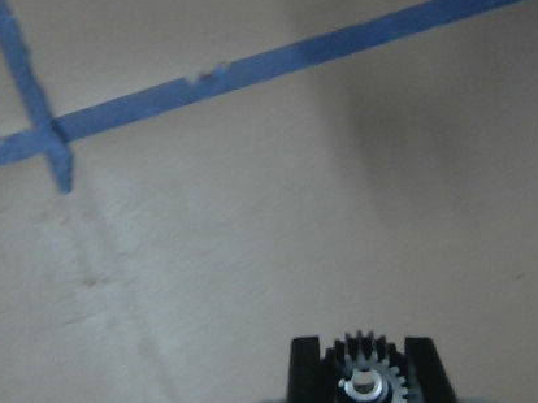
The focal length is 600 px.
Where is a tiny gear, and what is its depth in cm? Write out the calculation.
Position in the image: (371, 394)
Edge pixels: (337, 381), (403, 376)
Size in pixels = sqrt((403 - 337)^2 + (381 - 376)^2) = 66 px
Real size: about 1.5 cm
Depth = focal length * real size / size in pixels = 600 * 1.5 / 66 = 13.6 cm
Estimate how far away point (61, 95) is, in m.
0.223
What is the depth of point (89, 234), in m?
0.232
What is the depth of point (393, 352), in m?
0.146
